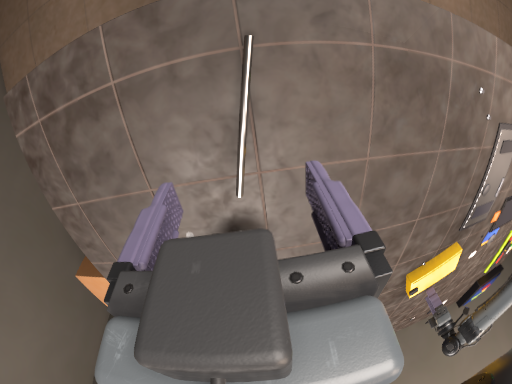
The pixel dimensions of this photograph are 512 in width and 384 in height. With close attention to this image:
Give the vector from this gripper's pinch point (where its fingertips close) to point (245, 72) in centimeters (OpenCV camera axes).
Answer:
(0.0, -12.3, 5.1)

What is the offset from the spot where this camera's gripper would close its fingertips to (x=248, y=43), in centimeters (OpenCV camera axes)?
(0.4, -15.1, 3.5)

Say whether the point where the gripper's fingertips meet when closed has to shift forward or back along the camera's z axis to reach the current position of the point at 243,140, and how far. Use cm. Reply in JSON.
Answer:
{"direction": "forward", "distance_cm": 9.4}

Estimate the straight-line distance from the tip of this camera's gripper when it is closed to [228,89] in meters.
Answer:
0.134

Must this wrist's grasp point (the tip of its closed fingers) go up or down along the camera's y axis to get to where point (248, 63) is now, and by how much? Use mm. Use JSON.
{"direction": "up", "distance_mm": 132}

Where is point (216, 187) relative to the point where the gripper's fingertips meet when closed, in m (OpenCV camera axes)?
(-0.043, -0.003, 0.144)

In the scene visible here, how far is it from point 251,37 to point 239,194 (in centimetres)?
19.7

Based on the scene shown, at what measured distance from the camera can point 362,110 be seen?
0.249m

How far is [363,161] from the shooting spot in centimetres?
29.2

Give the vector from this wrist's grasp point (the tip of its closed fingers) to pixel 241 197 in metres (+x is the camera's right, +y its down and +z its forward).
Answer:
(-0.009, 0.011, 0.156)

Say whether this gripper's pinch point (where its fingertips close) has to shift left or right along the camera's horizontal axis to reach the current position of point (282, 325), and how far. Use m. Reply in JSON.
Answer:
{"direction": "right", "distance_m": 0.016}

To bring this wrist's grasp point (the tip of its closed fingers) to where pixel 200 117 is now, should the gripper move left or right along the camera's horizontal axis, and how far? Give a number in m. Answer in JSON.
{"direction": "left", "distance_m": 0.054}

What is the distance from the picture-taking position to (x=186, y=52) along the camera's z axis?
0.655ft

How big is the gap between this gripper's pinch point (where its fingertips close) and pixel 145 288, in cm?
10.2

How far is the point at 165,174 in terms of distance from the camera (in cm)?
28.4

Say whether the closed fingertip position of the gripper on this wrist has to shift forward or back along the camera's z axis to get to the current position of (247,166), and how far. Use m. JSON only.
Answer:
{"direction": "forward", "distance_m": 0.129}

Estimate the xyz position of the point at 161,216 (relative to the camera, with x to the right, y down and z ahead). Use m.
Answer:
(-0.055, 0.014, 0.121)

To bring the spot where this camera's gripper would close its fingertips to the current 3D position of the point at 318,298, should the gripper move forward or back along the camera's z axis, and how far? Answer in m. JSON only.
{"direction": "back", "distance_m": 0.100}
